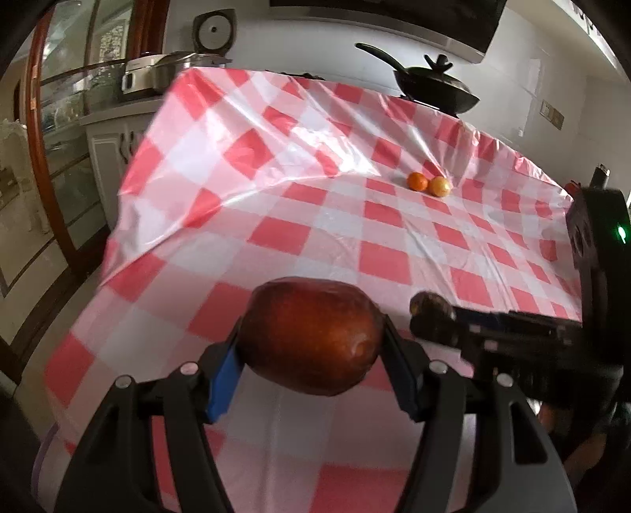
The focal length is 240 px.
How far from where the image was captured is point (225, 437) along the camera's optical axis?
0.106 m

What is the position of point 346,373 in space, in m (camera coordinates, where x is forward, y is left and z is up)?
(0.082, -0.012, -0.042)

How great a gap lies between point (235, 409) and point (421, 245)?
0.889 feet

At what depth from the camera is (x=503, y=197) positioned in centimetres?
43.8

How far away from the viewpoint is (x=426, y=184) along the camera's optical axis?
0.431 meters

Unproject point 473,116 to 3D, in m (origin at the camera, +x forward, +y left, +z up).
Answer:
(0.842, -0.777, 0.706)

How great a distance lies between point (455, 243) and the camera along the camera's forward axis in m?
0.311

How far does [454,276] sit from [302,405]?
0.722ft

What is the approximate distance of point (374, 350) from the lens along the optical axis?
0.087m

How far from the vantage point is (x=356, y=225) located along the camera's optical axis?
0.293 meters

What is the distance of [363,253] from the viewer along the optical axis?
255 millimetres

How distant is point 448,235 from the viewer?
1.063 ft

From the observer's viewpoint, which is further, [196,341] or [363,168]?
[363,168]

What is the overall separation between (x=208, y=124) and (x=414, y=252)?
0.935 ft

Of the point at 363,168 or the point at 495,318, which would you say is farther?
the point at 363,168

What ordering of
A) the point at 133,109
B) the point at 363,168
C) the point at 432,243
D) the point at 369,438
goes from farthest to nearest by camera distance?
1. the point at 133,109
2. the point at 363,168
3. the point at 432,243
4. the point at 369,438

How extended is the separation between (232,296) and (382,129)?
0.437 m

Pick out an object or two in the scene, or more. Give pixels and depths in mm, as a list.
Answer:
- yellow citrus fruit (439, 186): 425 mm
- large reddish-brown fruit (311, 336): 83 mm
- lidded black wok (434, 88): 511 mm
